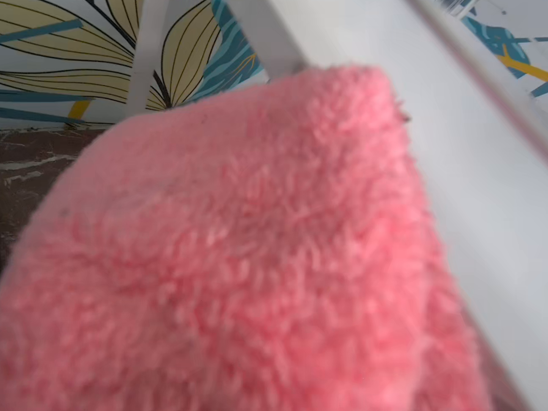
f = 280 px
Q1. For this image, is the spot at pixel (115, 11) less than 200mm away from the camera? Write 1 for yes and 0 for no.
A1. 0

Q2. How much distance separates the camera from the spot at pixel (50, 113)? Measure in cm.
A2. Depth: 36.6cm.

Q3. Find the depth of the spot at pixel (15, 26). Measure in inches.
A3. The camera is 10.5in from the spot at pixel (15, 26).

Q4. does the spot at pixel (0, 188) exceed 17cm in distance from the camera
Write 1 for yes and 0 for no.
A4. 1

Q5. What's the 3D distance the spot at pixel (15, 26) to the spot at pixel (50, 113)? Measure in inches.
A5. Roughly 4.7in in a straight line.

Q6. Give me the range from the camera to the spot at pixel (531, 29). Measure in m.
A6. The camera is 0.550m from the spot at pixel (531, 29).

